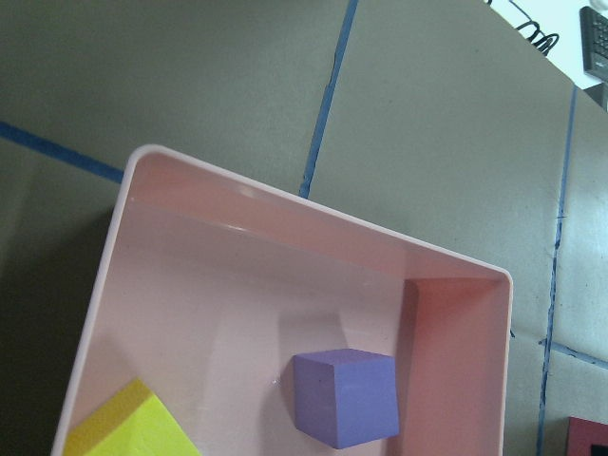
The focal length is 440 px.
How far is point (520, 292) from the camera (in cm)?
55.0
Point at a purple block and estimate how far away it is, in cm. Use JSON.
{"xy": [344, 395], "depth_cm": 32.7}
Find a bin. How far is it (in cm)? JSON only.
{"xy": [312, 206], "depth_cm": 28.2}
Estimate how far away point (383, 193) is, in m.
0.45
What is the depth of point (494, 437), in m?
0.36
